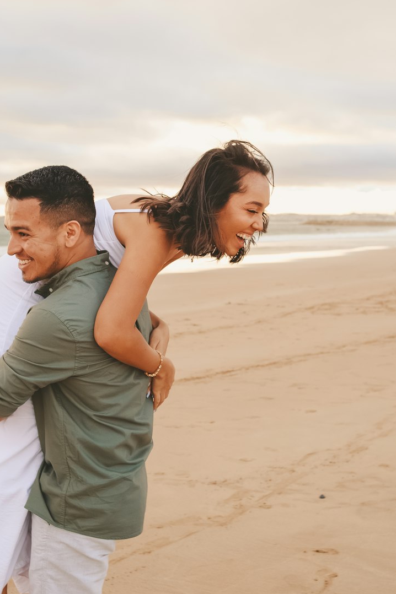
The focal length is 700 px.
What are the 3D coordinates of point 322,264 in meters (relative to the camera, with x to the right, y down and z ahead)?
(3.45, -0.90, 19.42)

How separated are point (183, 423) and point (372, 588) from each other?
272 centimetres

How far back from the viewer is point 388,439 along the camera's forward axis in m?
5.45

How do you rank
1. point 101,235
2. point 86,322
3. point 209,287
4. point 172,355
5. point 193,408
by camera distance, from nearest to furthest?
point 86,322 < point 101,235 < point 193,408 < point 172,355 < point 209,287

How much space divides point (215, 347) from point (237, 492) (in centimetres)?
433

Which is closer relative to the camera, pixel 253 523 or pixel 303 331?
pixel 253 523

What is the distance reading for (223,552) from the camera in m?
3.77

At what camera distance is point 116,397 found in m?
2.02

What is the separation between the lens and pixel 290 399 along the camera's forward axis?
6620 millimetres

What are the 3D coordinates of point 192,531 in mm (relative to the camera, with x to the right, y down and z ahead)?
(-34, 1319, 3999)

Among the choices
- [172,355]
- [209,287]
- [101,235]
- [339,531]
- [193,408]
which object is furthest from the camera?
[209,287]

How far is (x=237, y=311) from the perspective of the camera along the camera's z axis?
37.3 ft

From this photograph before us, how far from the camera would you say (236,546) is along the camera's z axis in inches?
151

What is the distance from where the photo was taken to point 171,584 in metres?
3.47

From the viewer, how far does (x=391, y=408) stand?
6300 mm

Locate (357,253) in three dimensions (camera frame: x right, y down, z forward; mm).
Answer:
(5499, -1505, 24230)

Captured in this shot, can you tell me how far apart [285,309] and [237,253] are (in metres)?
9.11

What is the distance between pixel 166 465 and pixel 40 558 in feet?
9.86

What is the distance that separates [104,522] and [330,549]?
2.13m

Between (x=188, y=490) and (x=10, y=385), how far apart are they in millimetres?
2927

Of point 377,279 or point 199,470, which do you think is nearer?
point 199,470

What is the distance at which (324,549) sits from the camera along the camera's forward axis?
380cm

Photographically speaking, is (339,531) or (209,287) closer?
(339,531)
